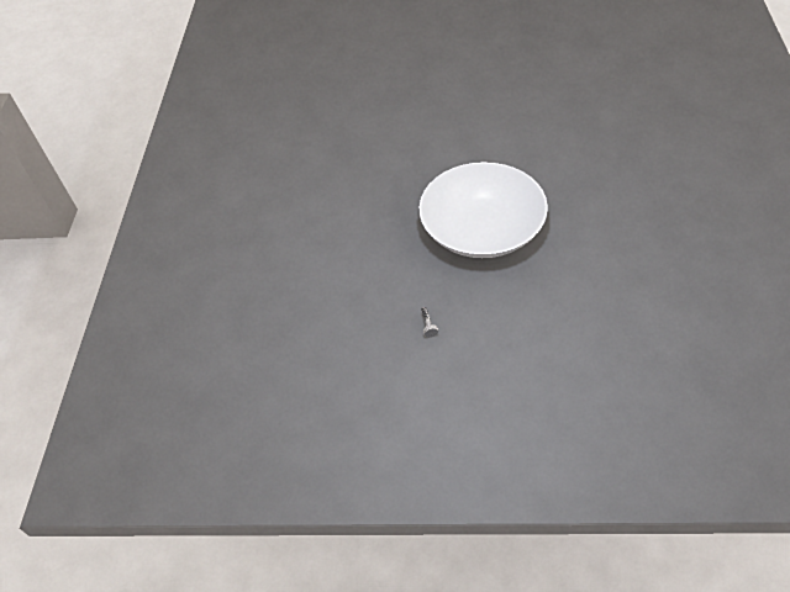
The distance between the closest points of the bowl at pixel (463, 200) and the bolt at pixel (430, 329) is 8.8 cm.
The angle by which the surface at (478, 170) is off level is 62 degrees.
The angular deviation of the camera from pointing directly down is 38 degrees.
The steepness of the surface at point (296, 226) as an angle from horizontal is 0 degrees.
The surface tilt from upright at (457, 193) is 47 degrees.
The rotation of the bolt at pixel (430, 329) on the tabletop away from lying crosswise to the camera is 77 degrees.
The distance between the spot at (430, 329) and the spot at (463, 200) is 24.5 cm.
